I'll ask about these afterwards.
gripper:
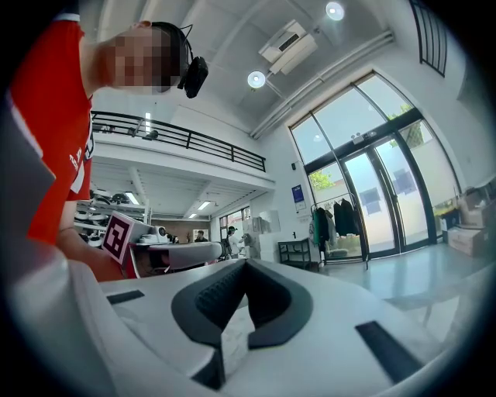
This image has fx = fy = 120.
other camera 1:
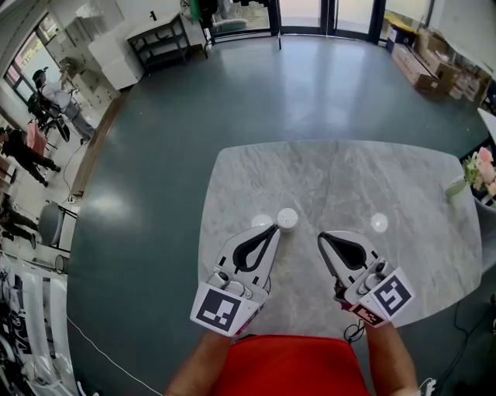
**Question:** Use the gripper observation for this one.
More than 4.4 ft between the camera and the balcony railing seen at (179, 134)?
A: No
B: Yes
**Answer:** B

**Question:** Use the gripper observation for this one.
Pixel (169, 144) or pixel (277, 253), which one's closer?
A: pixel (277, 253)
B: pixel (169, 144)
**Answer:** B

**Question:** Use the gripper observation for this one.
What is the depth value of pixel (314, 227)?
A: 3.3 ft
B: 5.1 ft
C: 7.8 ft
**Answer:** C

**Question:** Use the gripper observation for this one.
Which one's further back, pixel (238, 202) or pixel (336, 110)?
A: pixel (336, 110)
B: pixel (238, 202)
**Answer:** B

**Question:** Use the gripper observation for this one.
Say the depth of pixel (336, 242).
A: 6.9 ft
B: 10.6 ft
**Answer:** A

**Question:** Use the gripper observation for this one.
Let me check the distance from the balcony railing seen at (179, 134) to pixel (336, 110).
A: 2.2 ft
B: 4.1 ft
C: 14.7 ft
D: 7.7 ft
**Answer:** C

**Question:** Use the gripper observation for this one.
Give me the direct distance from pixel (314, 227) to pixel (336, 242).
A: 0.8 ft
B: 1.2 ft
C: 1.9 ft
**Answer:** C

